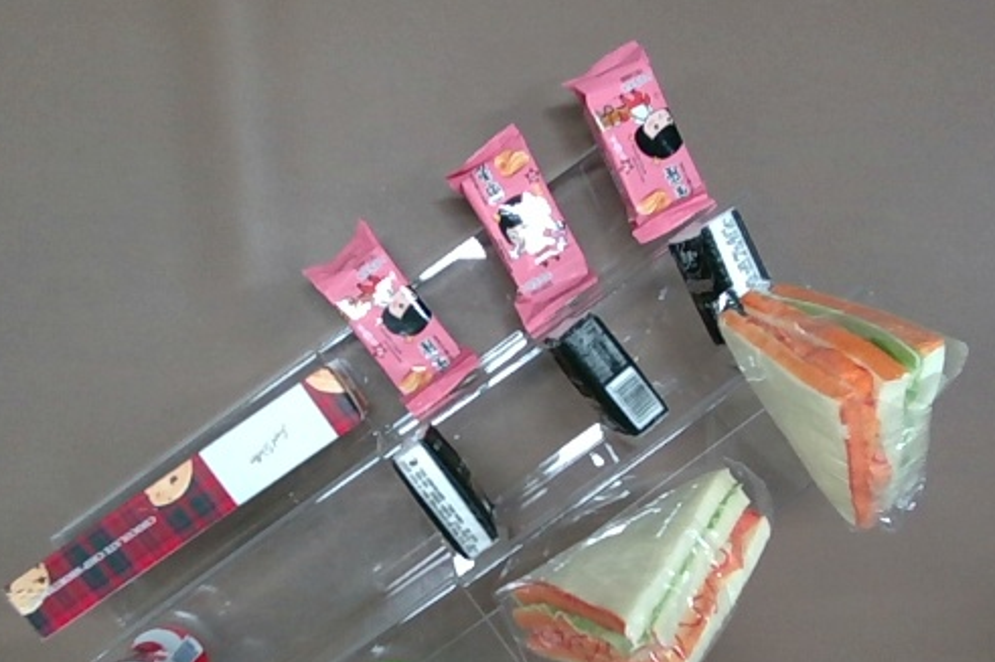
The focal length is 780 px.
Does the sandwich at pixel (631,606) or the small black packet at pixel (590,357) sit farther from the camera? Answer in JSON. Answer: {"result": "small black packet"}
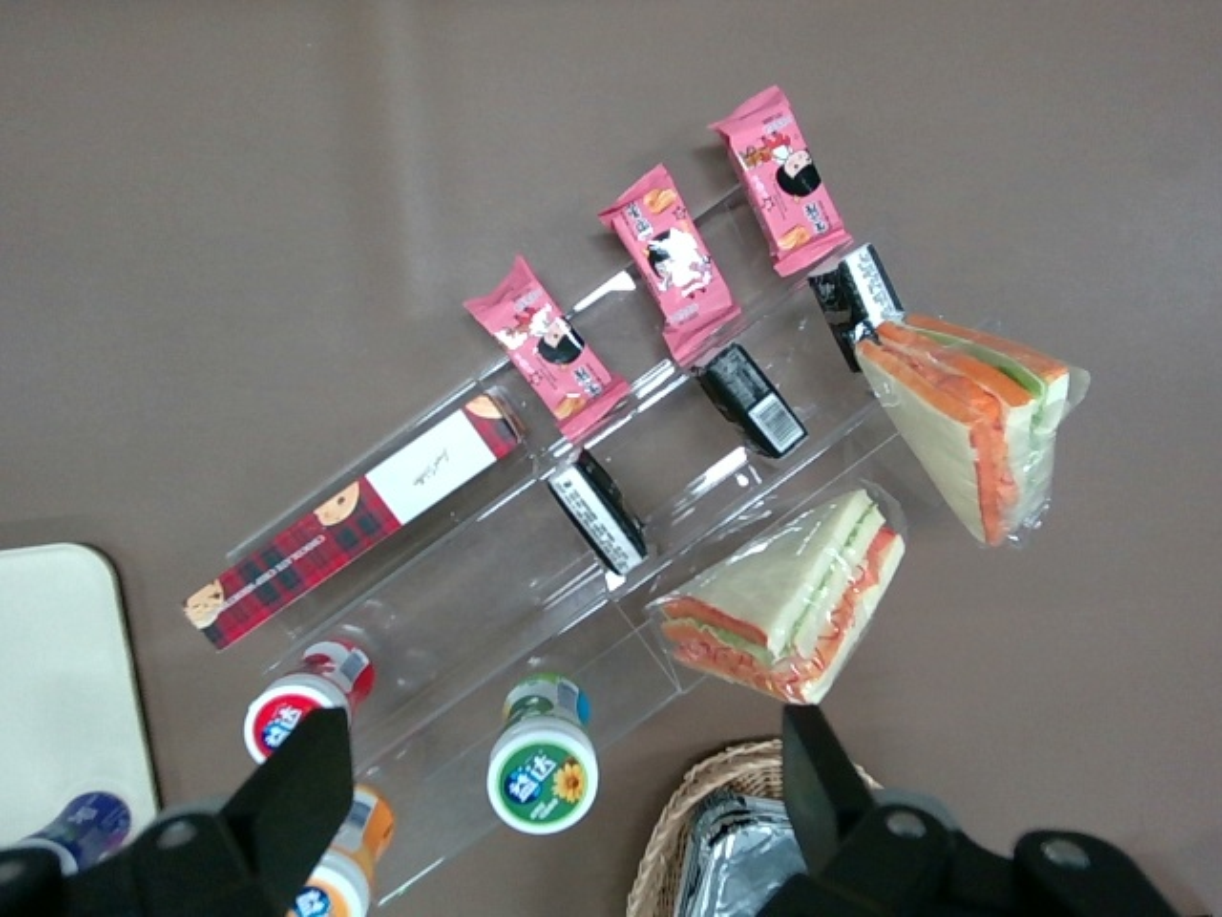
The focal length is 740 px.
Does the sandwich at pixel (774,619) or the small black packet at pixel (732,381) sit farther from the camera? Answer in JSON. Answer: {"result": "small black packet"}
